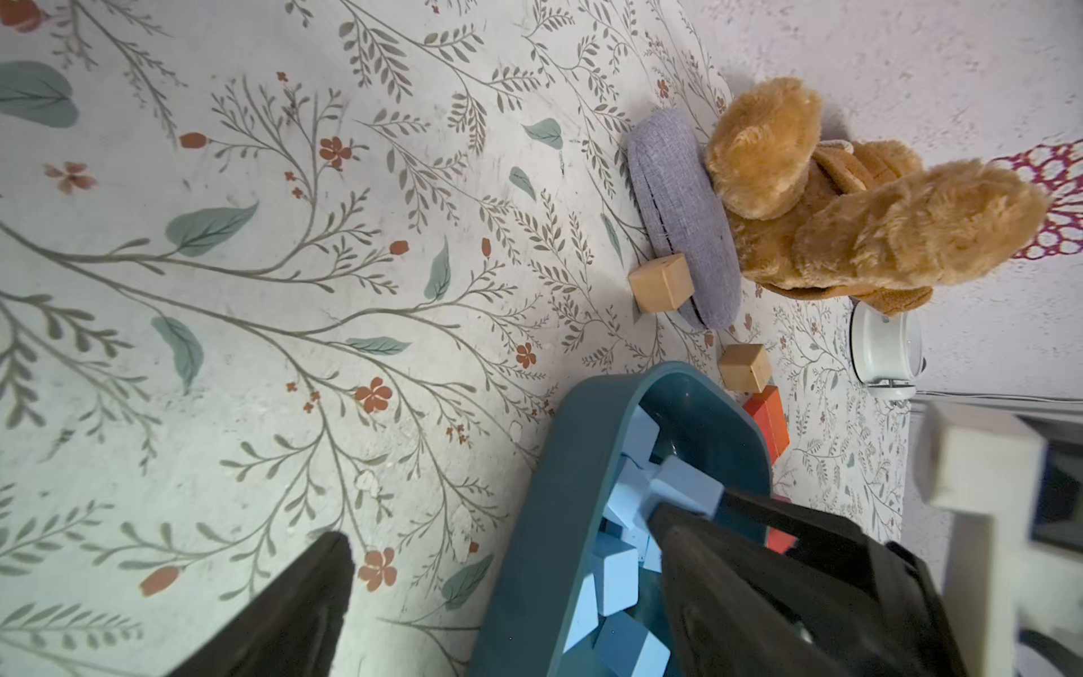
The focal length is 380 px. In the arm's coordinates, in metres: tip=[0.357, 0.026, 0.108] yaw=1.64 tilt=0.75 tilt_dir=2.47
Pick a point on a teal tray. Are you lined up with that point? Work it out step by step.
Teal tray: at (708, 431)
Spot straight below the gripper: (401, 460)
Offset right in the picture ≈ 0.201 m
Offset up in the picture ≈ -0.002 m
Picture right, in the arm's axes = (cos(yaw), sin(yaw)) = (cos(1.64), sin(1.64)) = (-0.069, 0.998)
Picture up, in the arm's axes = (-sin(yaw), cos(yaw)) = (-0.998, -0.069)
Move = offset right × picture right + offset up × picture up = 0.201 × (-0.069, 0.998) + (-0.002) × (-0.998, -0.069) = (-0.012, 0.201) m
New position = tip + move = (0.357, 0.026) + (-0.012, 0.201) = (0.345, 0.227) m
Length of the move = √((-0.012)² + 0.201²) = 0.201 m
Lined up (within 0.02 m)? 0.201 ≥ 0.02, so no
